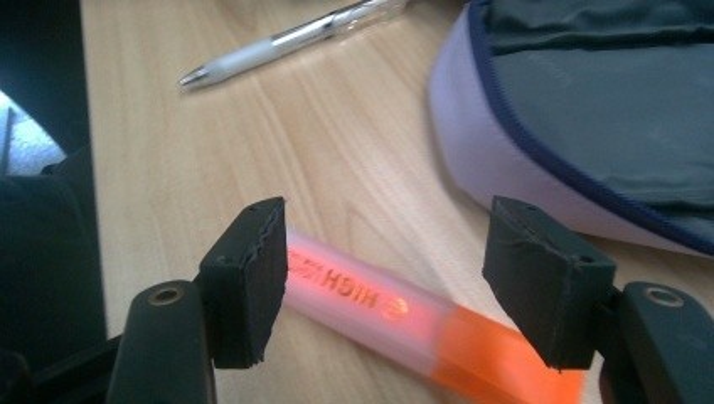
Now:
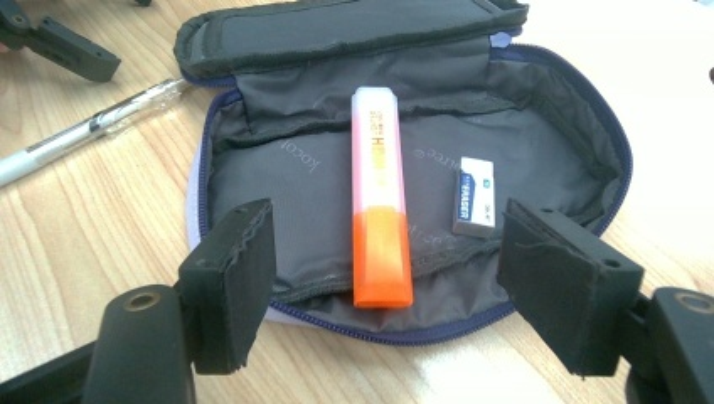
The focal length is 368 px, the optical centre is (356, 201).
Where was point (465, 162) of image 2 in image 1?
out of view
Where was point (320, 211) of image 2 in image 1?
[582, 126]
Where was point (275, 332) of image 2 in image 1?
hidden
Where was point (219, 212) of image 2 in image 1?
hidden
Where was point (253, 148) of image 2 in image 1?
[498, 57]
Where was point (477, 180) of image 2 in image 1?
out of view
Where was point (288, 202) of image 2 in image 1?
[543, 113]
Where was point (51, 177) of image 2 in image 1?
[285, 68]
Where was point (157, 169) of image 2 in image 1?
[386, 70]
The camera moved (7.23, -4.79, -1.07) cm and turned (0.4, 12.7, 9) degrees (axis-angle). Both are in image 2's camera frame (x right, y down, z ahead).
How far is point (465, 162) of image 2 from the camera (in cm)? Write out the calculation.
Same point in image 1: out of view, so can't triangulate
Depth by eye ≈ 19.3 cm
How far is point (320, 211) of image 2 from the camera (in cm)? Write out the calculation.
Same point in image 1: (582, 126)
Lens distortion: small
With the camera's turn undone = (582, 126) rotated by (-0.4, -12.7, -9) degrees = (469, 111)
Disparity in x = 469 - 320 = 149 px
Pixels from centre = 469 - 356 = 113 px
Depth = (focal length * move right - pixels from centre * move ahead) / disparity = (368 * 7.23 - 113 * (-1.07)) / 149 = (2660.64 - (-120.91)) / 149 = 2781.55 / 149 = 18.7 cm
